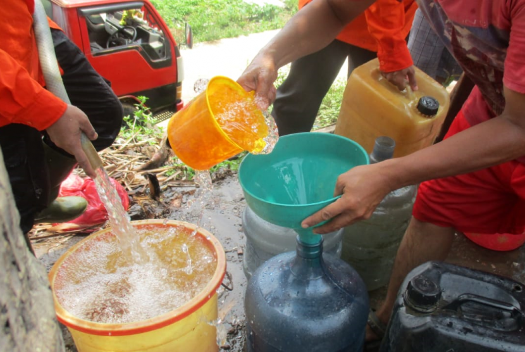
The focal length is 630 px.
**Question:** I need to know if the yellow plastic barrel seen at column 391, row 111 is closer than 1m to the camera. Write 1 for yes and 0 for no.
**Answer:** 0

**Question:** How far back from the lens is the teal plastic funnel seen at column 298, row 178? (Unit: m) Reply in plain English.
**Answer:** It's roughly 1.36m from the lens.

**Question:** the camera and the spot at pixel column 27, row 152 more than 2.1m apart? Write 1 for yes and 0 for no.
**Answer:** 0

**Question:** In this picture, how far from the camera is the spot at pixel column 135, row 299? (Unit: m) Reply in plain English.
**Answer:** I'd estimate 1.35m.

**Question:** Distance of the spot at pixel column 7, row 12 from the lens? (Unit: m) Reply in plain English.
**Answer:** Roughly 1.35m from the viewpoint.

